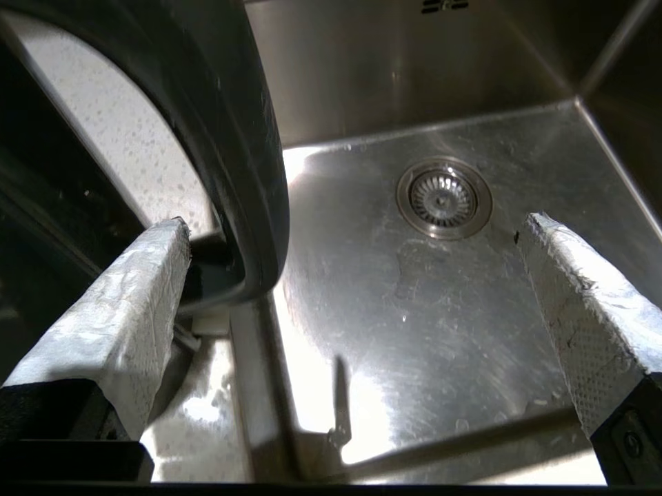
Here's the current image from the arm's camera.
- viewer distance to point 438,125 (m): 0.611
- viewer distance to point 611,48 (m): 0.557
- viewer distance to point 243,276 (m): 0.147
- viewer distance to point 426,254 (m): 0.534
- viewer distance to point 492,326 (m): 0.499
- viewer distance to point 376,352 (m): 0.479
